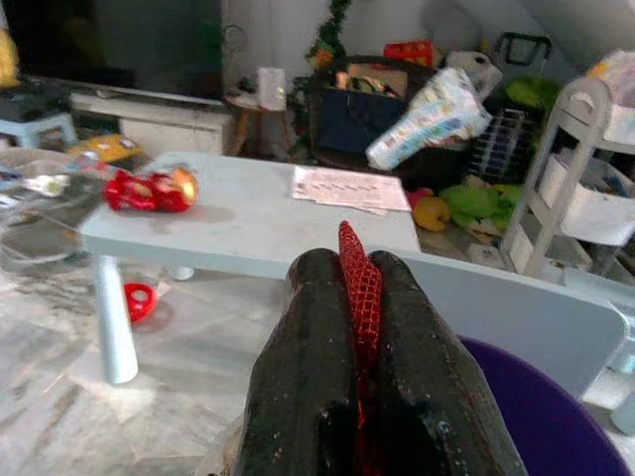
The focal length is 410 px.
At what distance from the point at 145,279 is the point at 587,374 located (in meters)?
1.304

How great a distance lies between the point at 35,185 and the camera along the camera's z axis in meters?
1.296

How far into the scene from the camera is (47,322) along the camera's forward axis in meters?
1.203

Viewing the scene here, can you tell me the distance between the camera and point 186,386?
1084mm

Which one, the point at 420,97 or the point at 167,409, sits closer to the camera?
the point at 167,409

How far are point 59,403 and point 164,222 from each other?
547 mm

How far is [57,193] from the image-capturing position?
1.350m

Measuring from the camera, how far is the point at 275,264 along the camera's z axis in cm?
82.5

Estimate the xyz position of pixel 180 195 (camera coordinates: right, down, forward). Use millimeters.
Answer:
(-310, -90, 891)

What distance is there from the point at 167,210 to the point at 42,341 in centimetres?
61.6

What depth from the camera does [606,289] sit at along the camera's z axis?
1.183m

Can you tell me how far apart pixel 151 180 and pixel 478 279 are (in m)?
0.706

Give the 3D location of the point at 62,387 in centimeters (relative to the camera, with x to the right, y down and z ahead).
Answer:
(-66.5, 38.8, 103.6)

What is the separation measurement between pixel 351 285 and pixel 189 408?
3.625 feet

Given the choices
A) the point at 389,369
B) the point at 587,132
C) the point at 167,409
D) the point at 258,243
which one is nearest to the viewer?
the point at 389,369

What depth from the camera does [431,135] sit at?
1380 mm

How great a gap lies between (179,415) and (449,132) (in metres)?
1.190

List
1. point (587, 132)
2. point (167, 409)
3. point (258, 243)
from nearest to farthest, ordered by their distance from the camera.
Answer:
1. point (258, 243)
2. point (167, 409)
3. point (587, 132)

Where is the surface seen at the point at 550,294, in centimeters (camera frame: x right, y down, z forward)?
(30.0, 7.5, 52.5)

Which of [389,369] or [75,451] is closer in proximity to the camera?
[389,369]

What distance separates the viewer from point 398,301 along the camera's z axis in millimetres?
69

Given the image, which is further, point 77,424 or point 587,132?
point 587,132

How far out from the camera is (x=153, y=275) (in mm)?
1437
